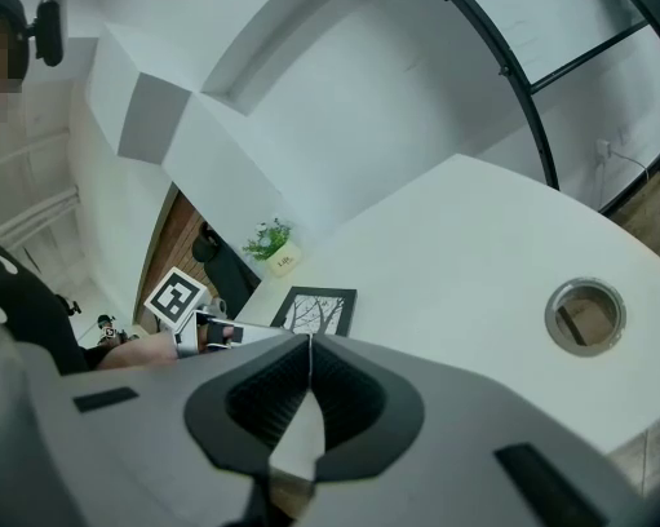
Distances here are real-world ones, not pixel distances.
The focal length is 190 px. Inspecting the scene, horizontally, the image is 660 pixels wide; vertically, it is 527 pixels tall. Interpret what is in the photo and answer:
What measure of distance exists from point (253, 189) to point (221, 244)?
410 mm

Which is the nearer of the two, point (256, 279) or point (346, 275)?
point (346, 275)

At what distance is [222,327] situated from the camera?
0.721 ft

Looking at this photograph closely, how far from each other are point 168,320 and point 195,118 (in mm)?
715

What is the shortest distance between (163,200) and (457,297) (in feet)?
4.292

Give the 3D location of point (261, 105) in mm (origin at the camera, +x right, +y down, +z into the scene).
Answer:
(-260, -610, 584)

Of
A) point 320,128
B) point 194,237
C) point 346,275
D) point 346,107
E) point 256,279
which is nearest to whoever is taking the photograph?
point 346,275

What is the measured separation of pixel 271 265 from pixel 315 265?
0.164 meters

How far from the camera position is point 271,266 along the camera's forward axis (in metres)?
0.600

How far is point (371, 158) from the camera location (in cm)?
64.2

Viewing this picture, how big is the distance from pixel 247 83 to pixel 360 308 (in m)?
0.880

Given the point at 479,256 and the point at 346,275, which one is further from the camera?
the point at 346,275

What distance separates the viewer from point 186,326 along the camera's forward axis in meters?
0.188

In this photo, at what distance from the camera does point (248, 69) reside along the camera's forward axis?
1.629ft

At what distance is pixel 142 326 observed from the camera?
8.437 ft

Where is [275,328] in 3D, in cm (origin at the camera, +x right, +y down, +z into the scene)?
(-6.7, 8.3, 23.6)

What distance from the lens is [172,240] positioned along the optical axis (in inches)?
47.42

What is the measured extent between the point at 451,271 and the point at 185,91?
35.24 inches

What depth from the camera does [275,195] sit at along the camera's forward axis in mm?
610

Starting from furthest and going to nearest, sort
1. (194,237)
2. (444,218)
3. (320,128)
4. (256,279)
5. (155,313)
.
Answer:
(194,237), (256,279), (320,128), (444,218), (155,313)

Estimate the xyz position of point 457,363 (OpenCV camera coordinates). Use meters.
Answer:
(0.104, 0.083, 0.139)

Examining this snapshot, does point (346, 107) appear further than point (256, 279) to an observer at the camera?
No

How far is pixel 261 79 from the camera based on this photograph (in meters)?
0.521
